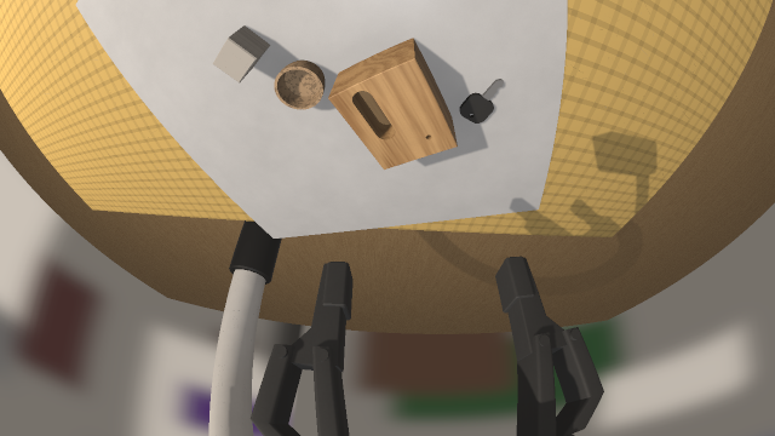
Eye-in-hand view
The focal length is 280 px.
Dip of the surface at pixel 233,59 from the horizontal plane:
0°
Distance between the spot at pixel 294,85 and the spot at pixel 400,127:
9.1 centimetres
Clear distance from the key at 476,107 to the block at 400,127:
0.8 centimetres
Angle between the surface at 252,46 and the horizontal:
89°
